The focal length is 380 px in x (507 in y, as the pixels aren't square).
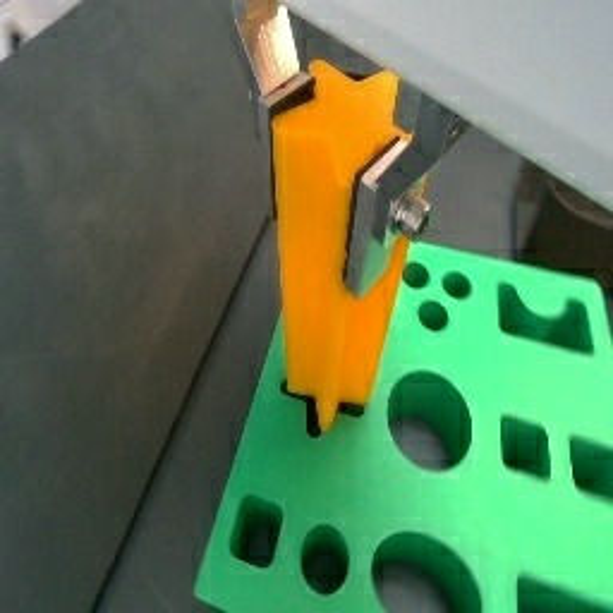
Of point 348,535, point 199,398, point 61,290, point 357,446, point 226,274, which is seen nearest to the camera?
point 348,535

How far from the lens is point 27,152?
0.248m

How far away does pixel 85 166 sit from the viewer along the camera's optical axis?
27.3 cm

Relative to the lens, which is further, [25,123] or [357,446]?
[25,123]

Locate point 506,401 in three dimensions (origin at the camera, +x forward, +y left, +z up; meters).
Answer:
(0.235, -0.131, -0.044)

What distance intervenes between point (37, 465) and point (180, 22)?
0.317 metres

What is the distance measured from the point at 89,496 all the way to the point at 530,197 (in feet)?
1.427

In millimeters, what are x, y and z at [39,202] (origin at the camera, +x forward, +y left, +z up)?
(248, 173, 54)

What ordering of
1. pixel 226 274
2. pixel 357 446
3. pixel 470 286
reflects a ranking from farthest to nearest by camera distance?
pixel 226 274 > pixel 470 286 > pixel 357 446

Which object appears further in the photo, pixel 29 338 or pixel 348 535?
pixel 29 338

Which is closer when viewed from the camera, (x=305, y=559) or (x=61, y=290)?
(x=305, y=559)

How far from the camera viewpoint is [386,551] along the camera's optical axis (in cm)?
21.8

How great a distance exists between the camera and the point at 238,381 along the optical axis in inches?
12.14

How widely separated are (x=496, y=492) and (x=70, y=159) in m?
0.323

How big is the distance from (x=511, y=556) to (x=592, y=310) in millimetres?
156

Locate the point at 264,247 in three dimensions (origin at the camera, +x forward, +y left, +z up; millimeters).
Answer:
(382, 35, 47)

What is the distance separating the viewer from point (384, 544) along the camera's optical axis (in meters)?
0.206

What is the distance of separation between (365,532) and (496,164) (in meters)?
0.366

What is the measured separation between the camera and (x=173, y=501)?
0.868ft

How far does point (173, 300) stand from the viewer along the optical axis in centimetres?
30.4

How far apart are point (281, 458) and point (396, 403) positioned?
89mm

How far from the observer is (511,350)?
0.828ft

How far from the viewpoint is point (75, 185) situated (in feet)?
0.872
